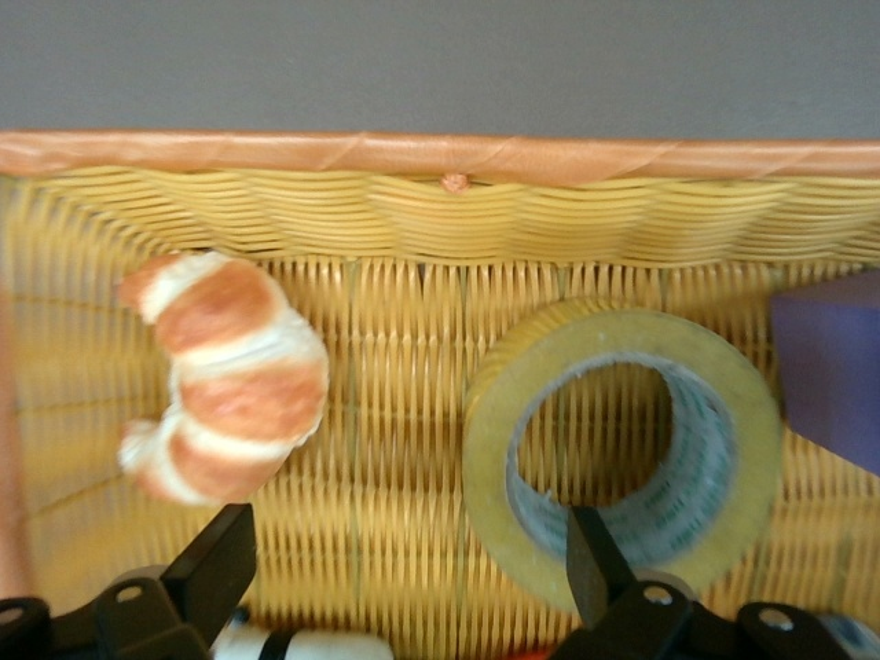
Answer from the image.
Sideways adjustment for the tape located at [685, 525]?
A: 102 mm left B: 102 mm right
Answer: B: 102 mm right
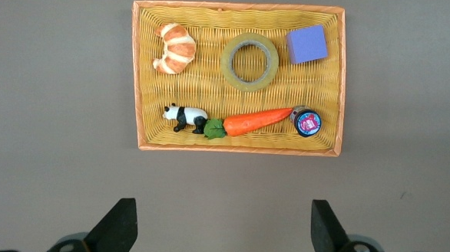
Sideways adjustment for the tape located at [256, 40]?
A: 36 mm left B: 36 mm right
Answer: B: 36 mm right
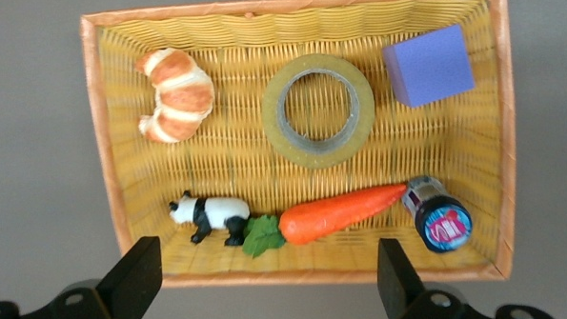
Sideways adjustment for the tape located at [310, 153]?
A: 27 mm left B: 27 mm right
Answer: B: 27 mm right
